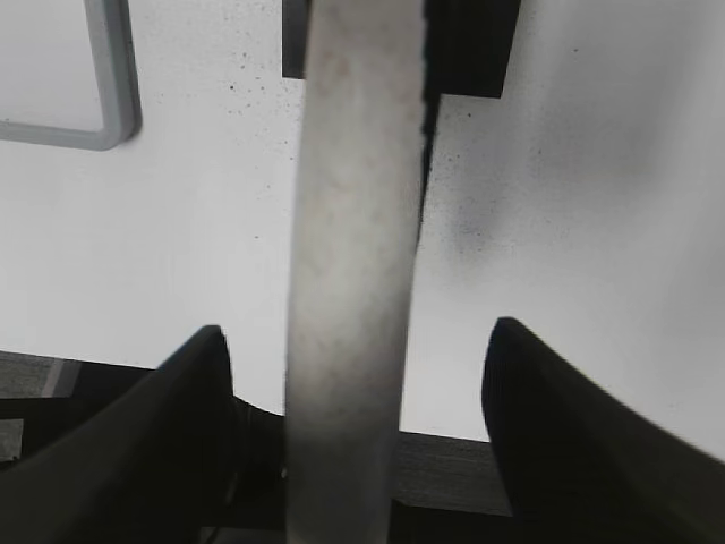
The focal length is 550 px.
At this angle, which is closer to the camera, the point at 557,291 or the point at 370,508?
the point at 370,508

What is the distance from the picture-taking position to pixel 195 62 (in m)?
0.202

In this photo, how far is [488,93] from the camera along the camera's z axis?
0.645ft

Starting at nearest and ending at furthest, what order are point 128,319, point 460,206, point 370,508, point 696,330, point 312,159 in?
point 312,159
point 370,508
point 460,206
point 696,330
point 128,319

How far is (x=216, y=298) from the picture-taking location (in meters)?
0.263

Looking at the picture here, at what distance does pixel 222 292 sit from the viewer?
261 millimetres

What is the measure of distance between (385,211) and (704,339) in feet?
0.787

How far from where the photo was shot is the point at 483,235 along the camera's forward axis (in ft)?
0.761

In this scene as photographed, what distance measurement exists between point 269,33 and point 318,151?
0.143 meters

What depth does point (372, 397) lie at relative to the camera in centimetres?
8.3

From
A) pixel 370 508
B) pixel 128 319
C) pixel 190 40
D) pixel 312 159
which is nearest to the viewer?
pixel 312 159

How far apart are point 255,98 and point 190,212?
0.060 meters

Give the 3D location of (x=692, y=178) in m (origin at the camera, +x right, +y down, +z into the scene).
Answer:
(0.123, -0.027, 0.211)

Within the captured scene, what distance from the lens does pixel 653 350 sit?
0.259 meters

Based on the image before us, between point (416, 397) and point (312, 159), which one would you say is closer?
point (312, 159)

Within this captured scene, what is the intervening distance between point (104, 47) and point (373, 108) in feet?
0.550

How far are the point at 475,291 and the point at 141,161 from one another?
15.2cm

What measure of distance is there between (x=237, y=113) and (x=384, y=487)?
158 millimetres

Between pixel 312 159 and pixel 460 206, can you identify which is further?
pixel 460 206

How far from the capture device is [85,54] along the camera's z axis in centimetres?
19.8

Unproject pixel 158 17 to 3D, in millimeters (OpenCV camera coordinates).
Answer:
(-72, -81, 194)

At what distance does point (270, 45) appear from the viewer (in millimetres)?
196

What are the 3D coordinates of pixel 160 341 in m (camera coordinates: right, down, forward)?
(-0.103, 0.046, 0.281)
